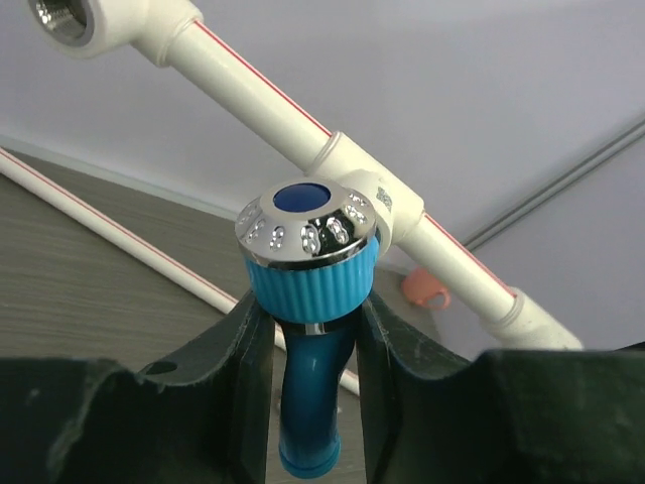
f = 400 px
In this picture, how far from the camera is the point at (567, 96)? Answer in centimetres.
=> I'd estimate 68.2 centimetres.
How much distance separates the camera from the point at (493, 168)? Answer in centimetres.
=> Roughly 80.0 centimetres from the viewpoint.
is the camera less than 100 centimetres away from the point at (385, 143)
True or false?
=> true
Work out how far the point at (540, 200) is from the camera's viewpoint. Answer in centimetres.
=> 87.1 centimetres or so.
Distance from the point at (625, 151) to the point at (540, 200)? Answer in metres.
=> Somewhere around 0.174 metres.
